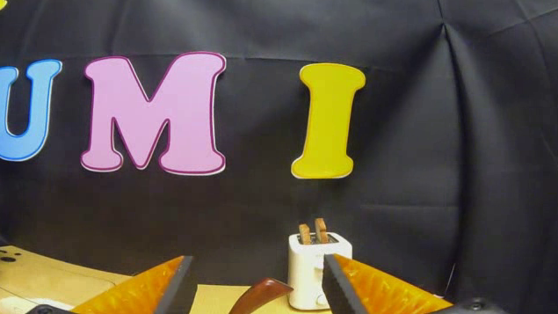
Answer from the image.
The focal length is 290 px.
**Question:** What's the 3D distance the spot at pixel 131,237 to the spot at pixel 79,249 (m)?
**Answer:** 0.191 meters

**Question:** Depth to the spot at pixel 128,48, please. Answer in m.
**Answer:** 0.566 meters

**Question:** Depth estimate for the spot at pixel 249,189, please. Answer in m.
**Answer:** 0.640 meters

